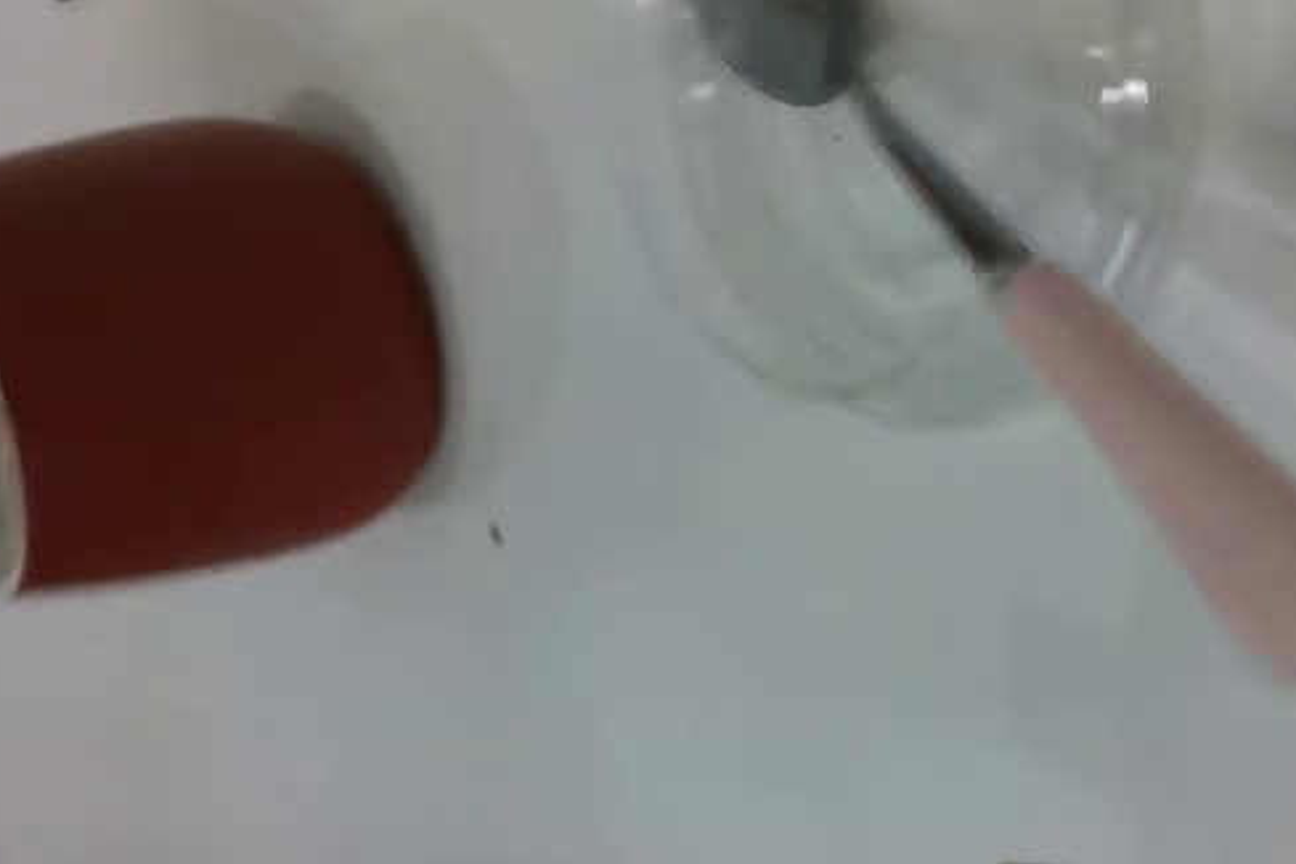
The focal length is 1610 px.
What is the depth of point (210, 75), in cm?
37.6
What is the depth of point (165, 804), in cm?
58.1
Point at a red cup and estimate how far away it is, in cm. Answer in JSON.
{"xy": [168, 343], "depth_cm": 29.0}
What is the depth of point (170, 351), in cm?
29.1
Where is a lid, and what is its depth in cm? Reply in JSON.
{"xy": [944, 136], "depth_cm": 21.5}
